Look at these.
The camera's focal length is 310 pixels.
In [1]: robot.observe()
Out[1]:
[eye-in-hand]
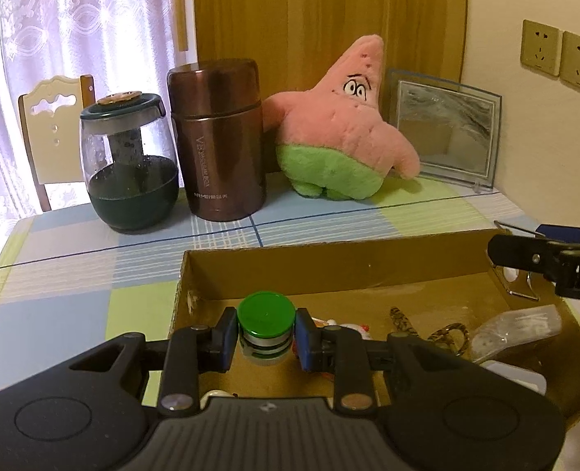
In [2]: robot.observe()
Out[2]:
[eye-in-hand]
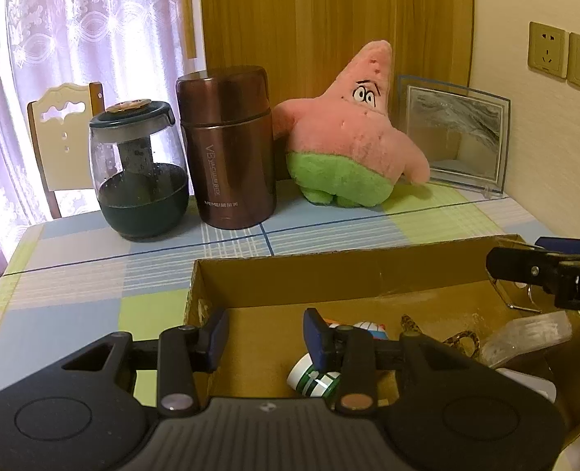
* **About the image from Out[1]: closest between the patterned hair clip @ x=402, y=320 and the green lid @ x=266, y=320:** the green lid
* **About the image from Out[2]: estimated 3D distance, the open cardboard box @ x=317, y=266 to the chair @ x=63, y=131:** 1.029 metres
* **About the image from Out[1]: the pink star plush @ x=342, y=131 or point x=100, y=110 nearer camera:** point x=100, y=110
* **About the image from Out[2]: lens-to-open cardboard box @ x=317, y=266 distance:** 0.258 metres
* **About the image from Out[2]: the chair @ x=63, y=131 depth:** 0.790 metres
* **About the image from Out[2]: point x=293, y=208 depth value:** 0.422 metres
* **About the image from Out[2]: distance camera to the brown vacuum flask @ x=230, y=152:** 0.334 metres
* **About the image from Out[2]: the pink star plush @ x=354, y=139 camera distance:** 0.347 metres
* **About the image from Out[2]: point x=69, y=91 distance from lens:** 0.724 metres
